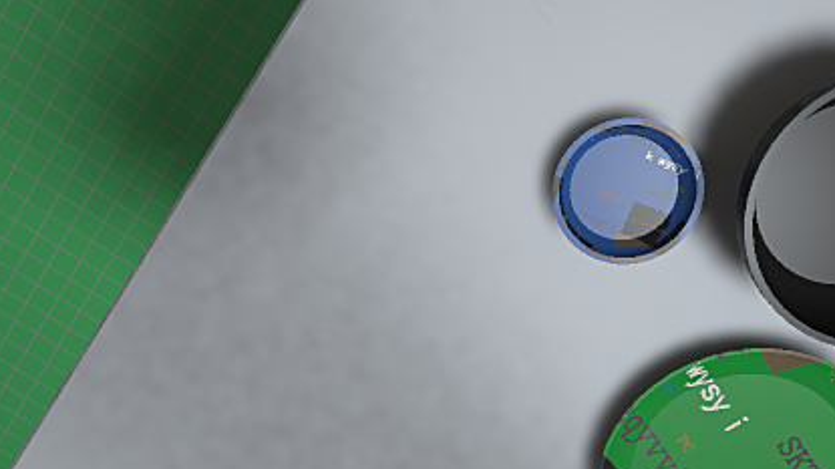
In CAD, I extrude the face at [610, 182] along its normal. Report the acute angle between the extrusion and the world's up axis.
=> roughly 0 deg
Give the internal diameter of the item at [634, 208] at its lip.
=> roughly 0.06 m
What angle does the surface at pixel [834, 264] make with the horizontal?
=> roughly 0 deg
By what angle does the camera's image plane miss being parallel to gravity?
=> roughly 72 deg
